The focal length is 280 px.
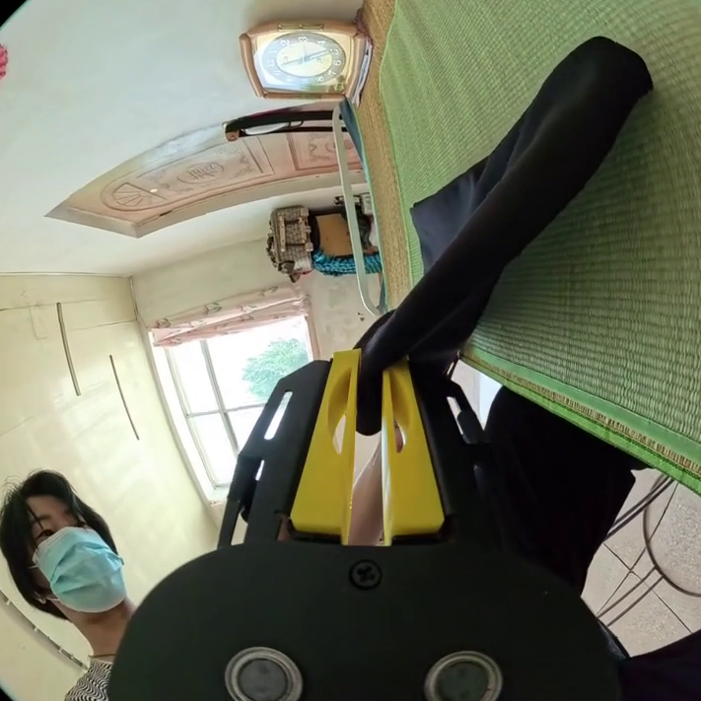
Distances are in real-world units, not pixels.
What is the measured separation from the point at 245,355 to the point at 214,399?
0.869 meters

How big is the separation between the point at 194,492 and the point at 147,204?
410.5cm

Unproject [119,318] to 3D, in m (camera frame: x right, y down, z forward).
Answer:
(-3.038, -0.441, 2.927)

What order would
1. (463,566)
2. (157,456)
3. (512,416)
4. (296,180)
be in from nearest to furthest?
(463,566)
(512,416)
(296,180)
(157,456)

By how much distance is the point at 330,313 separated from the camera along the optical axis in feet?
11.257

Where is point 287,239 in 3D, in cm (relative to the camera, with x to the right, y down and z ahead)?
(-58.0, -101.0, 238.8)

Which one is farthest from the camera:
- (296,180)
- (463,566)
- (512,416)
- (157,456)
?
(157,456)

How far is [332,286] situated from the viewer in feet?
11.015

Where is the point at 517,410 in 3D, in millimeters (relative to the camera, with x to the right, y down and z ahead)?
(234, 83, 340)

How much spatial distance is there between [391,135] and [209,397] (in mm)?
3992

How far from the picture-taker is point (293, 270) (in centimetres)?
256.3

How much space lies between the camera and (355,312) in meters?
3.443

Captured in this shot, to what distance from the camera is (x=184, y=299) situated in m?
3.280

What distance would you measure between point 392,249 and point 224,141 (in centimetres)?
126.8

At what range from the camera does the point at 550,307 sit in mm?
247

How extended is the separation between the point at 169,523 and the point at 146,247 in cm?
346.0

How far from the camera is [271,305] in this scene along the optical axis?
3.310 m

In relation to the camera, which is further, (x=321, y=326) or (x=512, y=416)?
(x=321, y=326)

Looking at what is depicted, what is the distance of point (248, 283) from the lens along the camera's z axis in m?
3.279

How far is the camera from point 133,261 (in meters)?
2.645

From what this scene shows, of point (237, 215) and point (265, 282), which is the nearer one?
point (237, 215)

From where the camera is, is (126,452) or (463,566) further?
(126,452)

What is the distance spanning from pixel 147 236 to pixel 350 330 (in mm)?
2509
